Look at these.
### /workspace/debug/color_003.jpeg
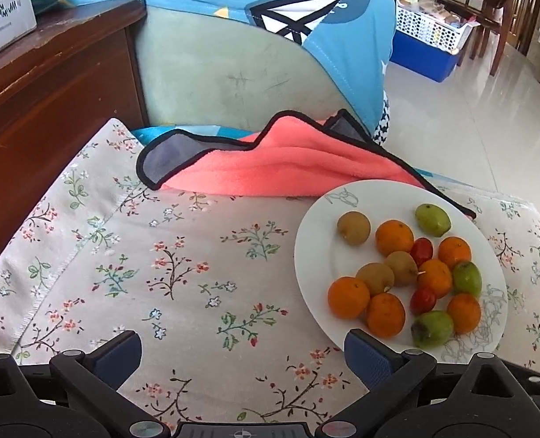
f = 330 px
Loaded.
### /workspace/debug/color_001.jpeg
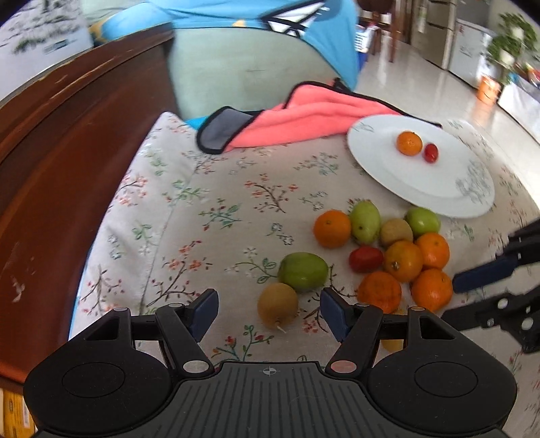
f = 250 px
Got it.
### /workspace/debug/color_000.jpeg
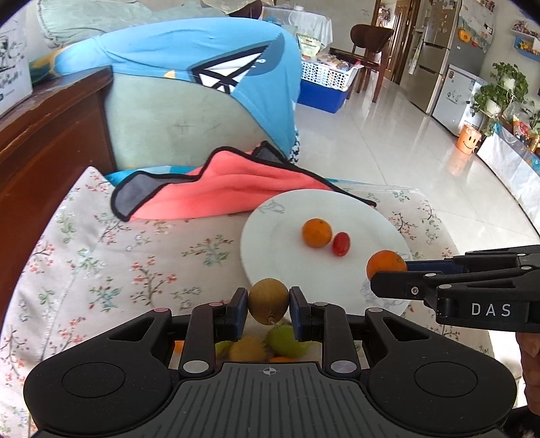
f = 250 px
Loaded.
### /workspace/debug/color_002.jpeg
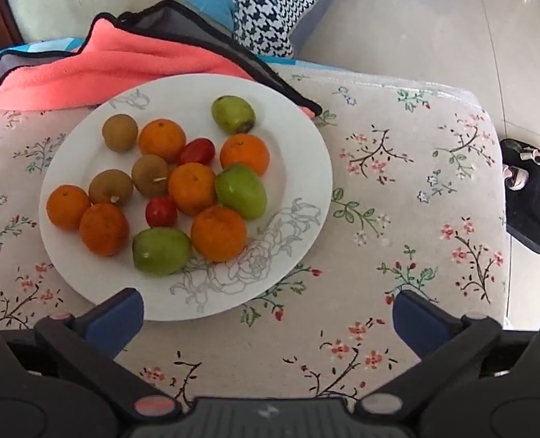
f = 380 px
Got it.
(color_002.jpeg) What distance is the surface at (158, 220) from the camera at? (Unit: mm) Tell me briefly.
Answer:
Looks like 221 mm.
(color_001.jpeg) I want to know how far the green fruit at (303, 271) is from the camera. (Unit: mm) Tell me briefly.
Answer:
Somewhere near 164 mm.
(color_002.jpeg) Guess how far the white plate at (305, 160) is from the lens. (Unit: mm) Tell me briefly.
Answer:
259 mm, roughly.
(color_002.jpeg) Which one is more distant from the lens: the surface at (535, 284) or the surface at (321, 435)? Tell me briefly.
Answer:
The surface at (535, 284) is further away.
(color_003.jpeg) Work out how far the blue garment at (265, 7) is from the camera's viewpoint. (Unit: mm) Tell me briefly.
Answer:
About 300 mm from the camera.
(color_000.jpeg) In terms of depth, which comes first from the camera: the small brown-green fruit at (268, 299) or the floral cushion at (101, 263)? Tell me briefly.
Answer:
The small brown-green fruit is in front.
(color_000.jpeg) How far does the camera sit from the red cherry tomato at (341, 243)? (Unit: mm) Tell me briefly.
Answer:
Depth: 271 mm.
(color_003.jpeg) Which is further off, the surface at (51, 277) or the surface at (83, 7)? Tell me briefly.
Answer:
The farther one is the surface at (83, 7).
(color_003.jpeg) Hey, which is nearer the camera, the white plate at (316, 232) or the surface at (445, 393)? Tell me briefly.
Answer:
The closer one is the surface at (445, 393).
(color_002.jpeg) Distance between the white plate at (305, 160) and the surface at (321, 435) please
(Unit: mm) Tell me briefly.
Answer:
roughly 221 mm
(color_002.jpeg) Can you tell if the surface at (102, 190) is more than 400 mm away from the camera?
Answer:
No.
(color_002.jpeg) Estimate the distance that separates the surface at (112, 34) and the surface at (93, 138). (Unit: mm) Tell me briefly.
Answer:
About 108 mm.
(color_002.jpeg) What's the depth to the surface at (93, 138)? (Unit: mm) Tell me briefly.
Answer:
It's 272 mm away.
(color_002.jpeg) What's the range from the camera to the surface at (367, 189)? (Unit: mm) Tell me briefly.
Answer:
264 mm or so.
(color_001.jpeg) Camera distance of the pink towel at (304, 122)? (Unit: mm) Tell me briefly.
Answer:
Somewhere near 300 mm.
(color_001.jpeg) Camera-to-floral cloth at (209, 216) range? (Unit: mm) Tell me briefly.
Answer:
Looks like 232 mm.
